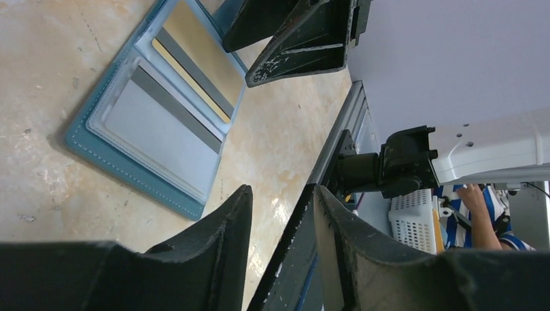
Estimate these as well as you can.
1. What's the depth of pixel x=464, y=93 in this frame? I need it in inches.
The distance between the lens and pixel x=464, y=93 is 24.8 in.
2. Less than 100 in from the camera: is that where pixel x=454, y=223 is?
Yes
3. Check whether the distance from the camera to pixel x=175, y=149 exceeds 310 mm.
No
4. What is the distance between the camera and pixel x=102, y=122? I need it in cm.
Relative to the camera, pixel x=102, y=122 sits at a depth of 15.7 cm.
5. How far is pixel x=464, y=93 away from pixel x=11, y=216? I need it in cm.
Measured in 3D, the distance from pixel x=464, y=93 to pixel x=11, y=216 is 74.7 cm.
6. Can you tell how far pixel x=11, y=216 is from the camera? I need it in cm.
In this image, the depth of pixel x=11, y=216 is roughly 13.0 cm.
